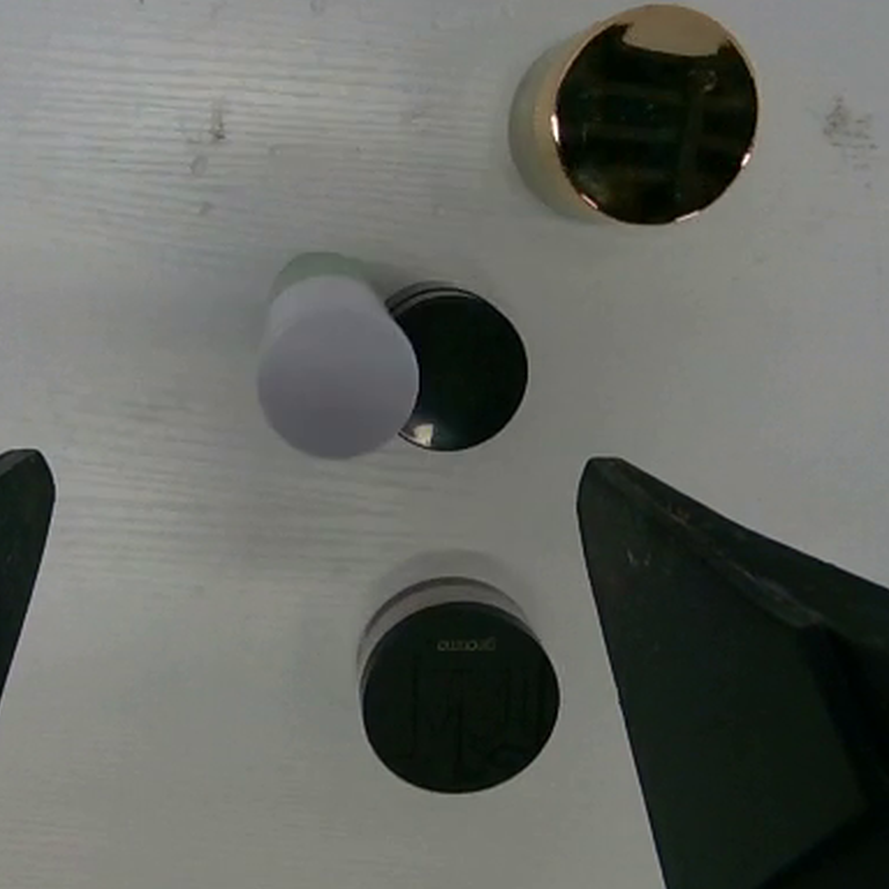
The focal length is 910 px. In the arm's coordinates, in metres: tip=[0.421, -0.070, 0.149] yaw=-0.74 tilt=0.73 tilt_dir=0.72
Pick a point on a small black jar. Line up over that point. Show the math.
Small black jar: at (466, 369)
Spot straight below the gripper: (308, 445)
Error right in the picture ≈ 0.048 m
Error up in the picture ≈ 0.001 m
Picture right, in the arm's axes = (cos(yaw), sin(yaw)) = (cos(-0.74), sin(-0.74)) = (0.738, -0.674)
Picture up, in the arm's axes = (-sin(yaw), cos(yaw)) = (0.674, 0.738)
Move = error right · picture right + error up · picture up = 0.048 · (0.738, -0.674) + 0.001 · (0.674, 0.738) = (0.036, -0.032) m
Target = tip + move = (0.421, -0.070) + (0.036, -0.032) = (0.457, -0.102) m
Length of the move = √(0.036² + (-0.032)²) = 0.048 m
Already lined up (within 0.02 m)? 0.048 ≥ 0.02, so no
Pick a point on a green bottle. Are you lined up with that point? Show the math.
Green bottle: at (336, 380)
Spot straight below the gripper: (308, 445)
Error right in the picture ≈ 0.005 m
Error up in the picture ≈ 0.012 m
Picture right, in the arm's axes = (cos(yaw), sin(yaw)) = (cos(-0.74), sin(-0.74)) = (0.738, -0.674)
Picture up, in the arm's axes = (-sin(yaw), cos(yaw)) = (0.674, 0.738)
Move = error right · picture right + error up · picture up = 0.005 · (0.738, -0.674) + 0.012 · (0.674, 0.738) = (0.012, 0.005) m
Target = tip + move = (0.421, -0.070) + (0.012, 0.005) = (0.433, -0.065) m
Length of the move = √(0.012² + 0.005²) = 0.013 m
Lined up (within 0.02 m)? 0.013 < 0.02, so yes
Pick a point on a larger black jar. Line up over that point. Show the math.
Larger black jar: at (457, 693)
Spot straight below the gripper: (308, 445)
Error right in the picture ≈ 0.051 m
Error up in the picture ≈ -0.101 m
Picture right, in the arm's axes = (cos(yaw), sin(yaw)) = (cos(-0.74), sin(-0.74)) = (0.738, -0.674)
Picture up, in the arm's axes = (-sin(yaw), cos(yaw)) = (0.674, 0.738)
Move = error right · picture right + error up · picture up = 0.051 · (0.738, -0.674) + (-0.101) · (0.674, 0.738) = (-0.030, -0.109) m
Target = tip + move = (0.421, -0.070) + (-0.030, -0.109) = (0.391, -0.179) m
Length of the move = √((-0.030)² + (-0.109)²) = 0.113 m
Already lined up (within 0.02 m)? 0.113 ≥ 0.02, so no
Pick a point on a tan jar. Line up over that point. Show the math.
Tan jar: at (647, 114)
Spot straight below the gripper: (308, 445)
Error right in the picture ≈ 0.089 m
Error up in the picture ≈ 0.068 m
Picture right, in the arm's axes = (cos(yaw), sin(yaw)) = (cos(-0.74), sin(-0.74)) = (0.738, -0.674)
Picture up, in the arm's axes = (-sin(yaw), cos(yaw)) = (0.674, 0.738)
Move = error right · picture right + error up · picture up = 0.089 · (0.738, -0.674) + 0.068 · (0.674, 0.738) = (0.112, -0.010) m
Target = tip + move = (0.421, -0.070) + (0.112, -0.010) = (0.533, -0.080) m
Length of the move = √(0.112² + (-0.010)²) = 0.112 m
Already lined up (within 0.02 m)? 0.112 ≥ 0.02, so no
